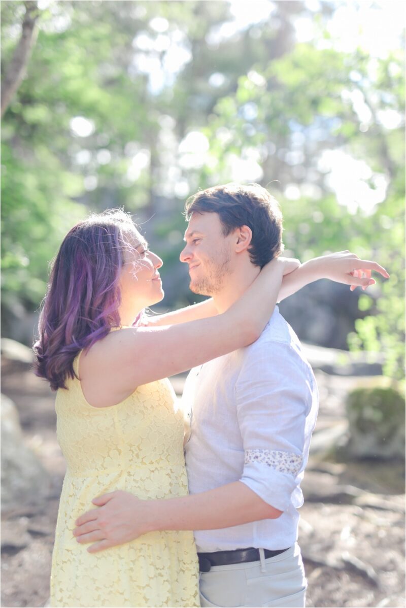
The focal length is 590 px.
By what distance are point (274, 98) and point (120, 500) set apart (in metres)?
6.09

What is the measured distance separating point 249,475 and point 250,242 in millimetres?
870

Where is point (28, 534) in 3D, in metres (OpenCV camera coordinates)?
(-1.39, 1.82, 4.71)

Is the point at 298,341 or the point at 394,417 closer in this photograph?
the point at 298,341

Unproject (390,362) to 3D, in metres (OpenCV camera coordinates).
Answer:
(2.28, 0.71, 7.22)

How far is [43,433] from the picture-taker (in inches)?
322

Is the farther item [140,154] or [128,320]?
[140,154]

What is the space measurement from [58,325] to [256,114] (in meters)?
5.61

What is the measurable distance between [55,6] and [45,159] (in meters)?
5.39

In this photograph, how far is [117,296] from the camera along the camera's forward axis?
6.48 feet

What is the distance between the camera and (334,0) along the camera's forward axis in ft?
41.8

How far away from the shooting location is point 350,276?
2.25m

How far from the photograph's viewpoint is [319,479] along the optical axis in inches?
255

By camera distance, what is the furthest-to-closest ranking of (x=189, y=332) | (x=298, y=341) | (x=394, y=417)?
(x=394, y=417)
(x=298, y=341)
(x=189, y=332)

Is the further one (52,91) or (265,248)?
(52,91)

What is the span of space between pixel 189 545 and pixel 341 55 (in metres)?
5.81

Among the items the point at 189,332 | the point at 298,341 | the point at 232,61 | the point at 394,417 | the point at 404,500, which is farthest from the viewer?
the point at 232,61

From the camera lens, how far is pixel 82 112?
866 centimetres

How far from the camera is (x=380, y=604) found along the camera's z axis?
12.8 ft

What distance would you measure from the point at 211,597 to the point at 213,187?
1456mm

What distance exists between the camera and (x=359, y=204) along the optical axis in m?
6.64

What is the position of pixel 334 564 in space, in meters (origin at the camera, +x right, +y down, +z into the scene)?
(0.98, 1.95, 4.46)

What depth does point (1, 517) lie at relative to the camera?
4957 mm
